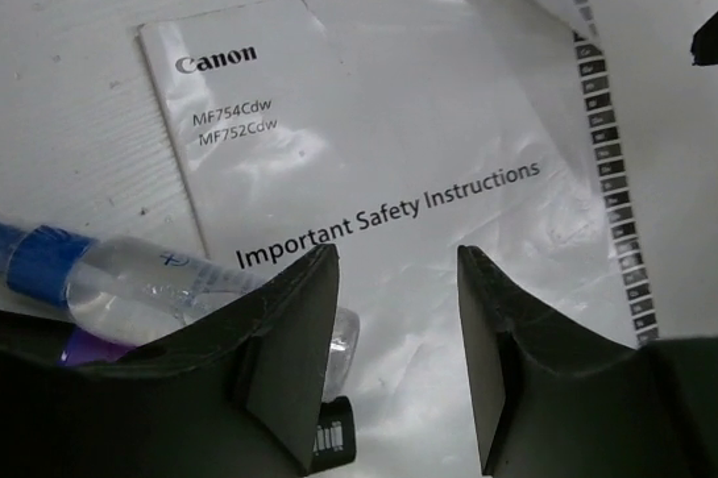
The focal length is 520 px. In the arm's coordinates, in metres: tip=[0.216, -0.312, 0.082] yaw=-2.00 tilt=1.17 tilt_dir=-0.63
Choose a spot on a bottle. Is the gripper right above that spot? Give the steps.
Bottle: at (127, 290)
Going straight down, the gripper lands at: (326, 275)
Gap right in the image ≈ -0.071 m
Gap up in the image ≈ -0.009 m
Image right, in the arm's axes = (cos(yaw), sin(yaw)) = (cos(-2.00), sin(-2.00)) = (-0.416, -0.909)
Image up, in the arm's axes = (-sin(yaw), cos(yaw)) = (0.909, -0.416)
Move = gap right × image right + gap up × image up = -0.071 × (-0.416, -0.909) + (-0.009) × (0.909, -0.416) = (0.021, 0.068) m
Target = tip + move = (0.216, -0.312) + (0.021, 0.068) = (0.237, -0.244) m
Length of the move = √(0.021² + 0.068²) = 0.071 m
Lined up (within 0.02 m)? 0.071 ≥ 0.02, so no
